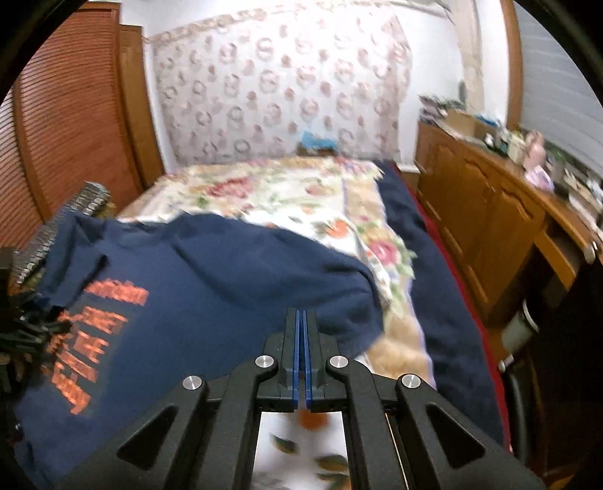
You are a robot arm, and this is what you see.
For this image, is the camera closer to the wooden cabinet at (490, 226) or not, when compared with the dark blue blanket at (422, 264)? Answer in JSON. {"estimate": false}
15 in: is the shirt at (210, 287) farther than that from the camera? Answer in JSON. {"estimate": false}
How far from the camera would you say pixel (237, 142) is? (Unit: inches) Answer in JSON. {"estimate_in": 73.7}
